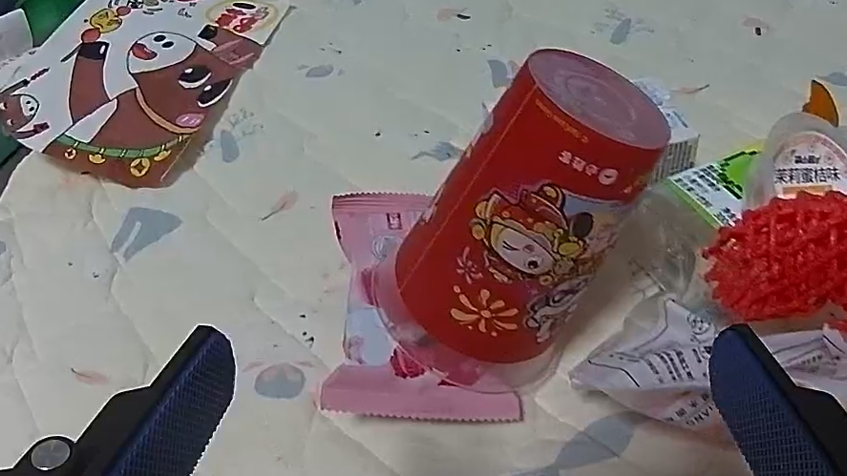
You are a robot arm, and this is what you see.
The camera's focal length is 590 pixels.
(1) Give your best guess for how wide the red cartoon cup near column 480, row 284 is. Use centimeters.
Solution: ~6.2 centimeters
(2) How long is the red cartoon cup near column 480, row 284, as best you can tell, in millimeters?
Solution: ~132 millimeters
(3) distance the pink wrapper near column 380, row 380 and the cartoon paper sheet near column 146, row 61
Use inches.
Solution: ~14.3 inches
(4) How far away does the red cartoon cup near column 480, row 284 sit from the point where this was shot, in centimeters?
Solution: ~20.4 centimeters
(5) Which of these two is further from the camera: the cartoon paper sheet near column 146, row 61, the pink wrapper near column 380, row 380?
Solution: the cartoon paper sheet
